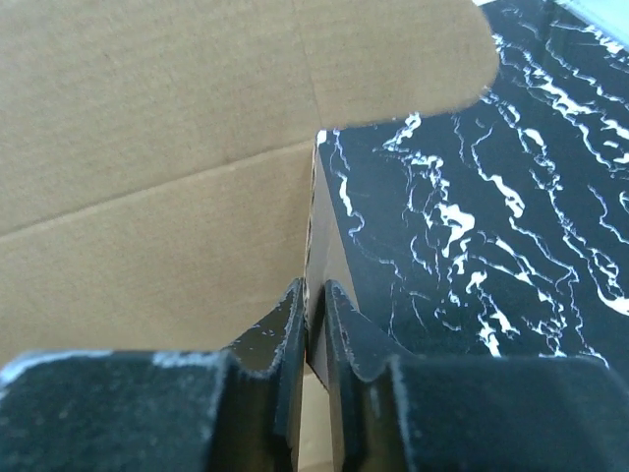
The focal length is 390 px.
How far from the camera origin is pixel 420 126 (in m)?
0.428

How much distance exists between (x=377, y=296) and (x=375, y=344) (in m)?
0.238

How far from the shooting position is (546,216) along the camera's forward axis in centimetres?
32.7

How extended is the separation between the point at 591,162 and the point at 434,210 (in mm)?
149

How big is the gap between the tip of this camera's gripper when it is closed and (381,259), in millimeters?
199

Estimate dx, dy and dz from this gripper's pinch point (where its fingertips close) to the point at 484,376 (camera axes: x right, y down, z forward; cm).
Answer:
(1.6, -0.8, -11.6)

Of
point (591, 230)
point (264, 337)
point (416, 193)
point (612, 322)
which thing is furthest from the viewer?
point (416, 193)

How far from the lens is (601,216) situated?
0.315m

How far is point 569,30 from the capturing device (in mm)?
469

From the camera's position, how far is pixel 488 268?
311 millimetres

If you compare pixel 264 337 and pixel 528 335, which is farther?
pixel 528 335

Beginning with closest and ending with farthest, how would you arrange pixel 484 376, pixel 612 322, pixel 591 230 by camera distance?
pixel 484 376 → pixel 612 322 → pixel 591 230

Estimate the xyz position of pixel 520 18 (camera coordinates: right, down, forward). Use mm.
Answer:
(270, -296, 508)

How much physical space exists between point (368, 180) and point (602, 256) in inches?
8.33

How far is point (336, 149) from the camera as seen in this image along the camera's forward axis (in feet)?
1.434

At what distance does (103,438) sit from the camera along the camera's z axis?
1.17 inches

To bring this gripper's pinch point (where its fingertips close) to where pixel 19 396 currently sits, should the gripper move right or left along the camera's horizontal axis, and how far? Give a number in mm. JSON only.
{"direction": "left", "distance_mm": 23}

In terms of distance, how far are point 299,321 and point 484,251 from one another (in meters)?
0.258

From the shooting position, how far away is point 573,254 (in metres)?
0.302

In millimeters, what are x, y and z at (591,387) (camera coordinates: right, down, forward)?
(23, 12, 32)

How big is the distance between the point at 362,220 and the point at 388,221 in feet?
0.083

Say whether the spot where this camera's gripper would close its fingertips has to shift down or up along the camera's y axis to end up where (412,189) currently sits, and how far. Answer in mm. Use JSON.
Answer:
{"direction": "up", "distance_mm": 69}

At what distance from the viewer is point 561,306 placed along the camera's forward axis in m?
0.281

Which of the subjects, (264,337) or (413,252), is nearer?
(264,337)

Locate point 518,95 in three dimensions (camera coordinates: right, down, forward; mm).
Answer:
(221, -159, 421)

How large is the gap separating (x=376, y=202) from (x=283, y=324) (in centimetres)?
29.3
